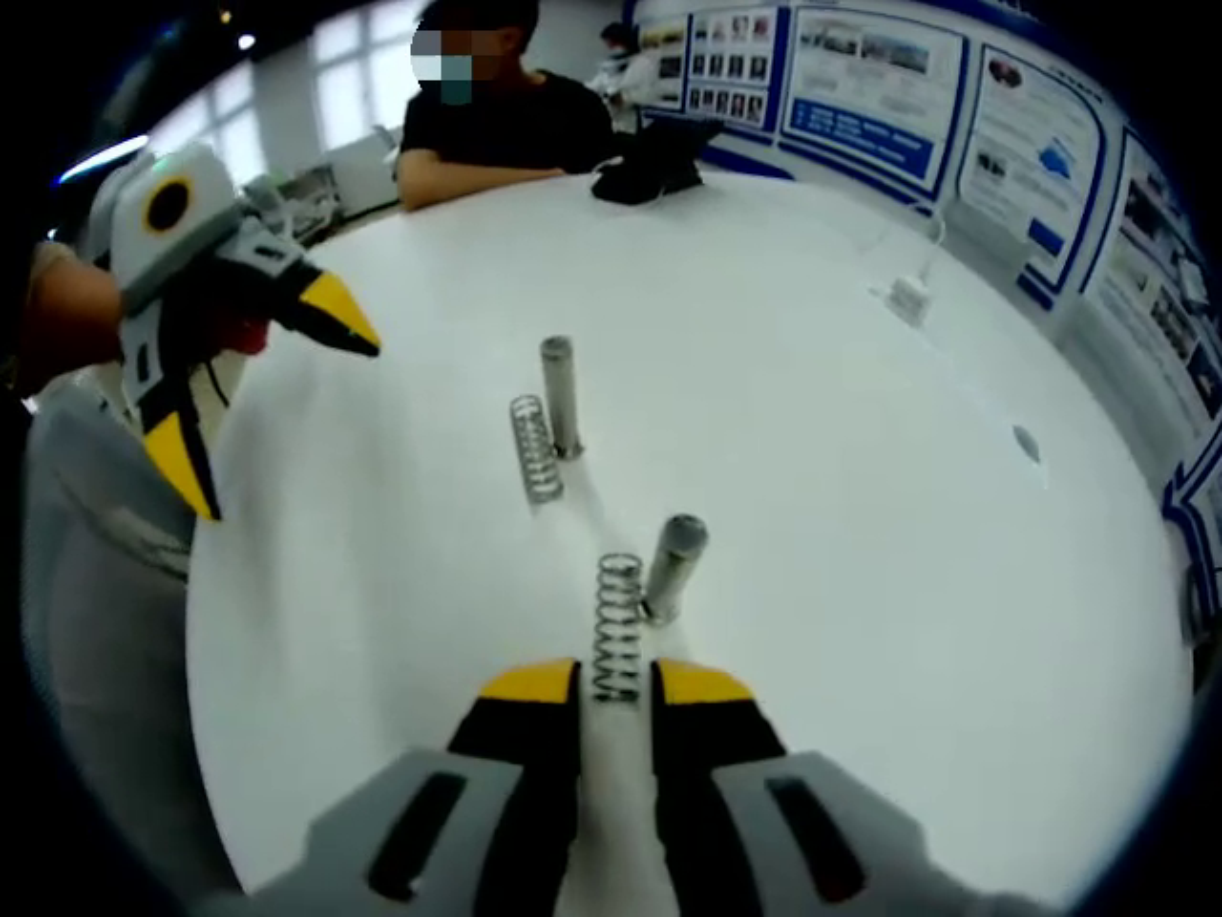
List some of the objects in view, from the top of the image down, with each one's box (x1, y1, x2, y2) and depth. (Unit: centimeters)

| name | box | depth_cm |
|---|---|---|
| black bag | [592, 118, 722, 204] | 41.1 |
| white power adapter | [886, 275, 932, 329] | 26.7 |
| metal cylinder pin | [540, 336, 584, 460] | 13.5 |
| metal spring | [510, 395, 563, 504] | 16.6 |
| metal cylinder pin | [642, 514, 708, 627] | 9.2 |
| metal spring | [592, 554, 643, 703] | 13.2 |

